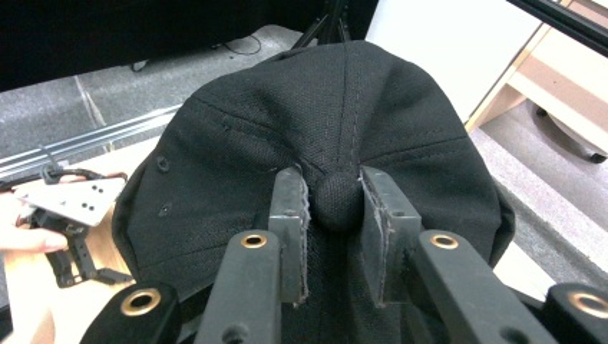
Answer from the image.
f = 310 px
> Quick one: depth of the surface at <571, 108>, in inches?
45.2
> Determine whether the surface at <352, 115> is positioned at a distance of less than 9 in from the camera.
Yes
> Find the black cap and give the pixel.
<323, 116>
